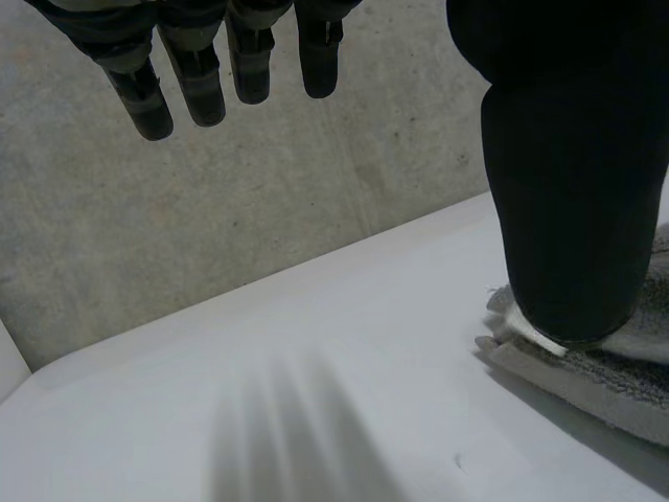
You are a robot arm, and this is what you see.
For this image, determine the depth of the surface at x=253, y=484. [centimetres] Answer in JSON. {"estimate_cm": 24.4}
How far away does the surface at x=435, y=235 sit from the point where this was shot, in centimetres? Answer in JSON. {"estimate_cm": 60.7}
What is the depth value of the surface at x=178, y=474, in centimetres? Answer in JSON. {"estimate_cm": 27.5}
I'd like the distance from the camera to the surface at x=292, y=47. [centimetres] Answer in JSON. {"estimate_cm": 64.0}
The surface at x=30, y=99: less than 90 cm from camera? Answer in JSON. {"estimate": true}
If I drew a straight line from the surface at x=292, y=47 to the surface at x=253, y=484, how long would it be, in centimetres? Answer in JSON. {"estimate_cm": 60.9}
